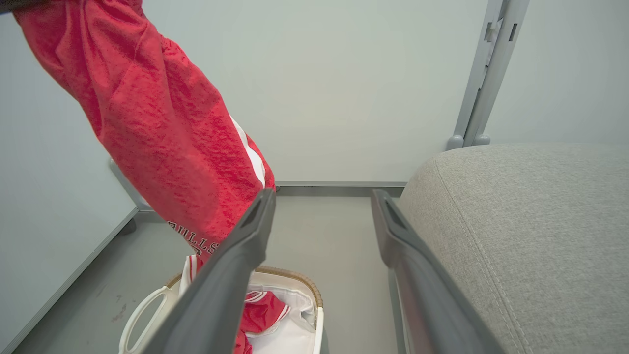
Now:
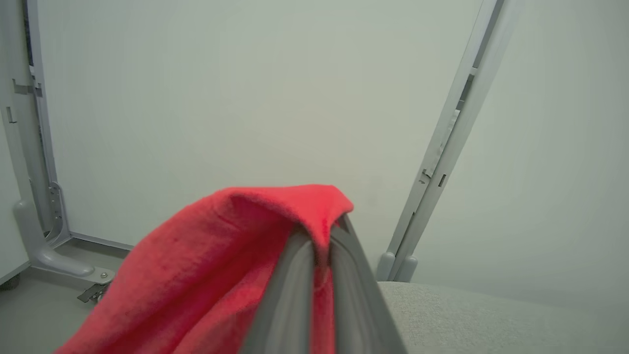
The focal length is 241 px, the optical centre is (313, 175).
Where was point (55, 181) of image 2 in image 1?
hidden
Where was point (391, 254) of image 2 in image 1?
[458, 137]
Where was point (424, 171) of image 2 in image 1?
[489, 25]
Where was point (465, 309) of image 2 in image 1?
[558, 150]
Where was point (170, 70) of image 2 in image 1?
out of view
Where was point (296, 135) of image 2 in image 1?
[332, 23]
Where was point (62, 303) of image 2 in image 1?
[173, 234]
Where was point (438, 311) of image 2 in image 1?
[526, 155]
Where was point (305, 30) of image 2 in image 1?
out of view
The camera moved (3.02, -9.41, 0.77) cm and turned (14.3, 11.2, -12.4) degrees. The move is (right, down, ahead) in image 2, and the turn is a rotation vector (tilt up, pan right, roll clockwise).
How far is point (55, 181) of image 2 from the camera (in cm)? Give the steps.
Match in image 1: hidden, so can't triangulate
Estimated depth: about 64.9 cm
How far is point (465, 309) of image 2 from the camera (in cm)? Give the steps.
Match in image 1: (558, 150)
Lens distortion: too large to triangulate
Estimated depth: about 38.8 cm
